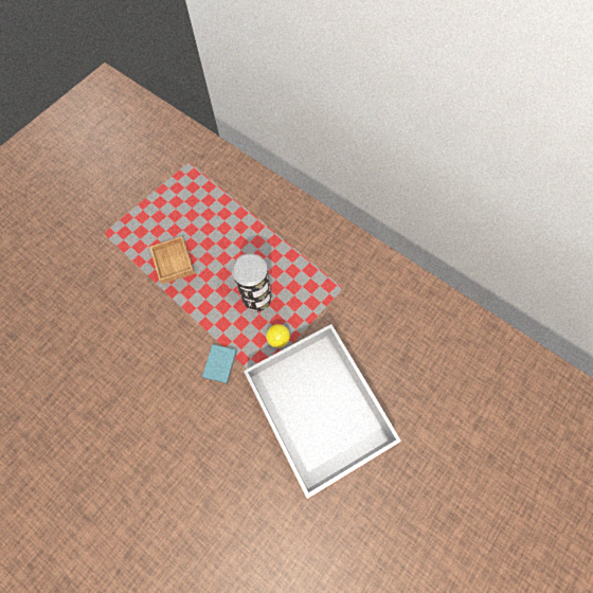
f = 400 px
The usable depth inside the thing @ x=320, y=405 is 5.4 cm.
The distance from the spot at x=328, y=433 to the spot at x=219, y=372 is 20.3 cm.
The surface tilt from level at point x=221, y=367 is 0°.
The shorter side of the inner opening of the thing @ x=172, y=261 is 5.6 cm.
